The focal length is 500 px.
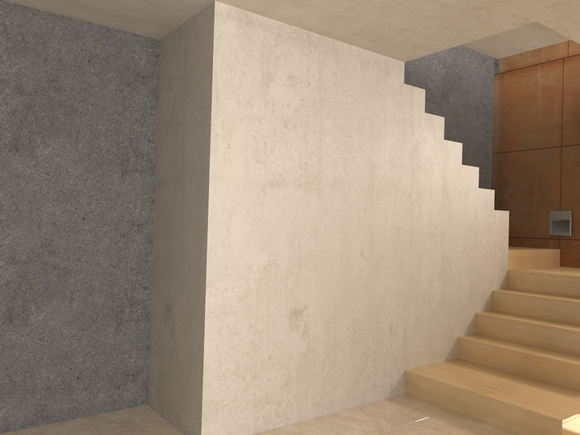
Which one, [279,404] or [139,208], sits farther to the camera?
[139,208]

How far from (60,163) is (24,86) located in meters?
0.48

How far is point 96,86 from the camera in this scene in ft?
10.5

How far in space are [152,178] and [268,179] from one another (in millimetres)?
901

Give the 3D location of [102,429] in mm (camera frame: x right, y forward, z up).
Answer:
(-1119, 2995, -1265)

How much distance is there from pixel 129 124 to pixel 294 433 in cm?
223

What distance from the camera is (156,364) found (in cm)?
332

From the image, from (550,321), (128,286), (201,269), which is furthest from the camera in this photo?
(550,321)

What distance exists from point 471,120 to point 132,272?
4.12 m

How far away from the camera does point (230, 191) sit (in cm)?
288

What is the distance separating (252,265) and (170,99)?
1.22 metres

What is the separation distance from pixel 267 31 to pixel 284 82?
318 millimetres

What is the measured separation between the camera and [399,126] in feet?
12.3

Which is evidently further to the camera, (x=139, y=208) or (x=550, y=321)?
(x=550, y=321)

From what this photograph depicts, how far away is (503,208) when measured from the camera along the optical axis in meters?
5.77

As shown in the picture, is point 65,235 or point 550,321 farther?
point 550,321

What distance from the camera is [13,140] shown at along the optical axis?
2933 millimetres

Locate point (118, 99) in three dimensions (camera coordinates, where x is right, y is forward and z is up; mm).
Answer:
(-1124, 3295, 771)

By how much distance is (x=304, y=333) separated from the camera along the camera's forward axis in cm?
322

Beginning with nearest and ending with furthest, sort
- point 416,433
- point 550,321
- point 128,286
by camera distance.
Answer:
1. point 416,433
2. point 128,286
3. point 550,321

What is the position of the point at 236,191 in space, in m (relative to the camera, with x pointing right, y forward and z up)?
(-0.31, 2.91, 0.15)

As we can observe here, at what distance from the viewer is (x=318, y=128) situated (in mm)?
3276

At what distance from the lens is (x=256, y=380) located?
3.00 m
